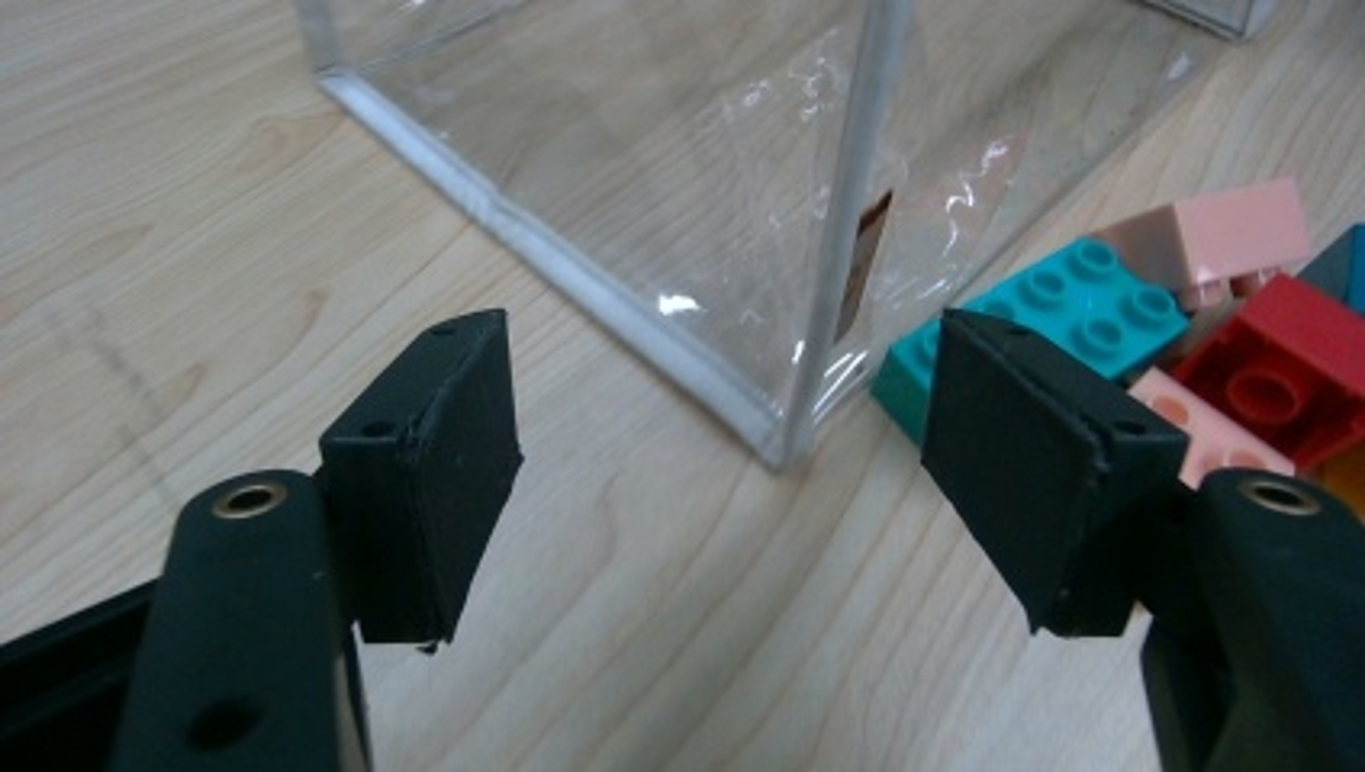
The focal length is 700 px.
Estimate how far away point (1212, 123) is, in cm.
22.4
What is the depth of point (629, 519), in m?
0.15
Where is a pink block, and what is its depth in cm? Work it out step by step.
Location: (1215, 239)
Edges: (1193, 201), (1220, 301)
Size in pixels = √((1220 - 1193)² + (301 - 201)²) = 104 px
Physical size ≈ 2.4 cm
Distance from the camera = focal length · physical size / size in pixels = 700 · 2.4 / 104 = 16.2 cm
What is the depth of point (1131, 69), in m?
0.24
